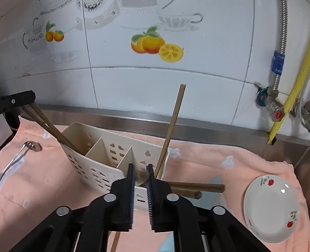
The distance between the lens and the peach cloth at (212, 160) is fourteen inches.
From the look of it, the point at (207, 51) is ten inches from the camera.
From the lens, the point at (81, 27) is about ten inches away.
The point at (249, 122) is at a depth of twelve inches.
The camera sees the point at (27, 32) at a depth of ten inches.
A string stretched from the peach cloth at (212, 160) to the point at (99, 69) would measure thirteen inches.
